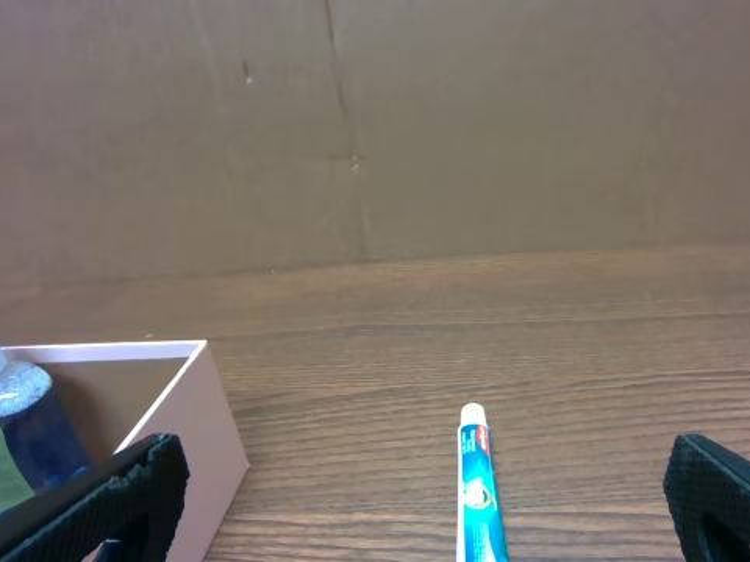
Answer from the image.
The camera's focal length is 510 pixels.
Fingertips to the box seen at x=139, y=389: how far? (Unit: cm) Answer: 29.5 centimeters
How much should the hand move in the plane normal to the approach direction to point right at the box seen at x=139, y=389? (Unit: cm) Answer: Left 18.2 centimeters, down 12.9 centimeters
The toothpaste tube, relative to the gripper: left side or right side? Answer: Right
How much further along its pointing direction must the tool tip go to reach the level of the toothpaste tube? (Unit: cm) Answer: 12.2 centimeters
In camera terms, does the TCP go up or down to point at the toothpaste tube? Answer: Down
